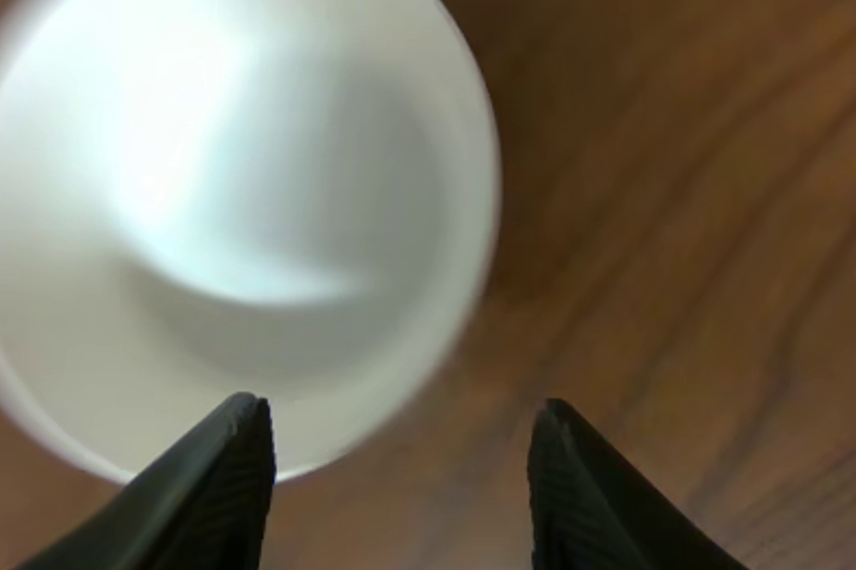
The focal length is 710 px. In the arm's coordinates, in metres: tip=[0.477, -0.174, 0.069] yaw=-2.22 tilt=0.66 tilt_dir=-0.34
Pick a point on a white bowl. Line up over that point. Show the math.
White bowl: at (221, 175)
Where the gripper would land: (467, 404)
Error right in the image: about -0.064 m
Error up in the image: about 0.058 m
Image right, in the arm's axes = (cos(yaw), sin(yaw)) = (cos(-2.22), sin(-2.22)) = (-0.605, -0.797)
Image up, in the arm's axes = (-sin(yaw), cos(yaw)) = (0.797, -0.605)
Move = error right * image right + error up * image up = -0.064 * (-0.605, -0.797) + 0.058 * (0.797, -0.605) = (0.085, 0.016) m
Target = tip + move = (0.477, -0.174) + (0.085, 0.016) = (0.562, -0.158) m
Length of the move = sqrt(0.085^2 + 0.016^2) = 0.086 m
Lined up to begin with (within 0.02 m)? 0.086 >= 0.02, so no
